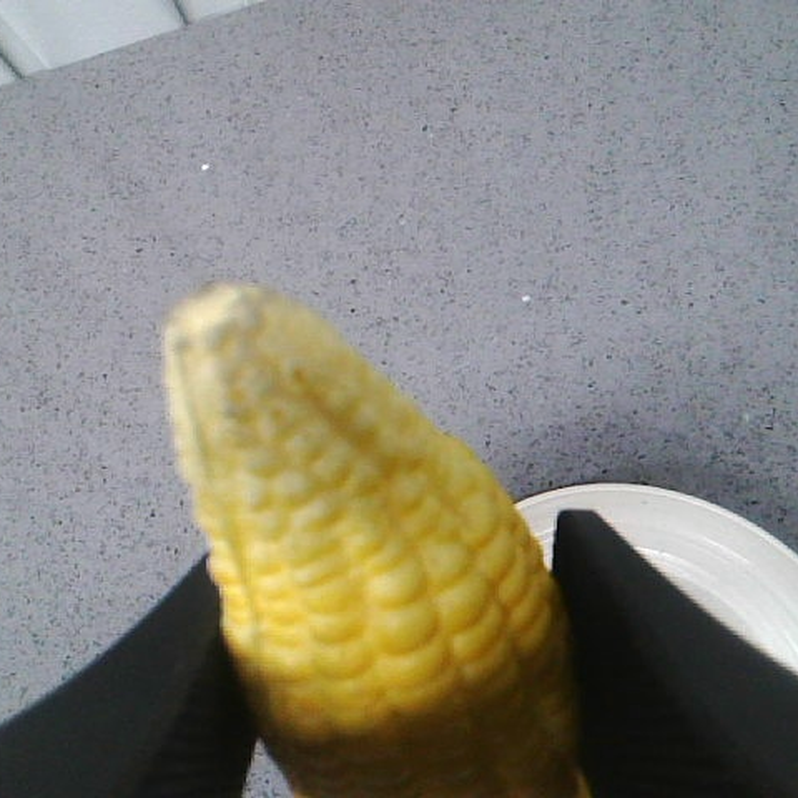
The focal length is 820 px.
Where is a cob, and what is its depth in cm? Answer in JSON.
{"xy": [396, 627], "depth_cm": 8.8}
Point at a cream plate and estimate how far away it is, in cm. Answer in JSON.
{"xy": [717, 556], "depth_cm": 34.7}
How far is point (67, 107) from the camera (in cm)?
54.2
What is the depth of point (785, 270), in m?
0.408
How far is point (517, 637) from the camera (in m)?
0.087
